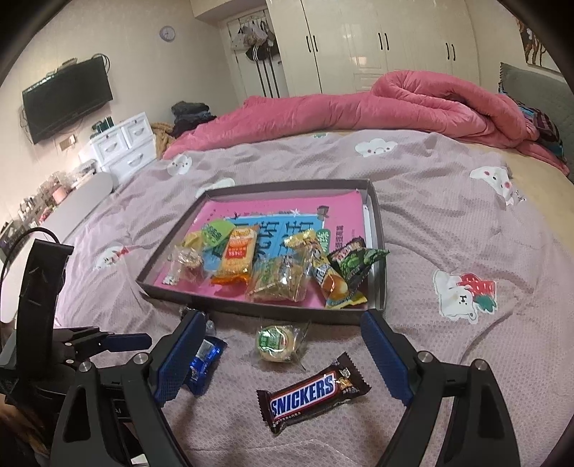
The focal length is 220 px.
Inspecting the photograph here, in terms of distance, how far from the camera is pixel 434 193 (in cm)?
27.3

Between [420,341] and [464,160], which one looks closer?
[420,341]

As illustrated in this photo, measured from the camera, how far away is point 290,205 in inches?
13.75

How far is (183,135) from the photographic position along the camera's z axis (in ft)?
2.928

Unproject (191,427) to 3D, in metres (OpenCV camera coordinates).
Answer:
(-0.084, 0.159, 0.138)

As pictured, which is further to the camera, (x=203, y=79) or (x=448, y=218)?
(x=203, y=79)

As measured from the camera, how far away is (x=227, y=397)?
0.522 ft

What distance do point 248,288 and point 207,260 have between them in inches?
3.77

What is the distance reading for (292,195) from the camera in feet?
1.185

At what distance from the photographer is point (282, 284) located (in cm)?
19.8

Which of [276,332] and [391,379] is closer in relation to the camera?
[391,379]

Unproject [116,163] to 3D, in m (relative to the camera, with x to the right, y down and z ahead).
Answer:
(-1.172, -0.609, 1.110)

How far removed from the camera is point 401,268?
0.726 ft

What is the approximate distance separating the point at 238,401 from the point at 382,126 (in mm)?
782

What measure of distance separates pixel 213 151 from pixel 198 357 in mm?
585

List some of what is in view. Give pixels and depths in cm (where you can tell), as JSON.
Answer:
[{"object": "tray", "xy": [381, 281], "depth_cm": 19.3}, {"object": "wall TV", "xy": [66, 97]}, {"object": "pink quilt", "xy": [395, 108], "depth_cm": 54.9}, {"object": "cookie", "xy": [274, 341], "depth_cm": 17.9}]

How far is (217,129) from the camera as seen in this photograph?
0.741 metres

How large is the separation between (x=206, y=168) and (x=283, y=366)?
528 mm
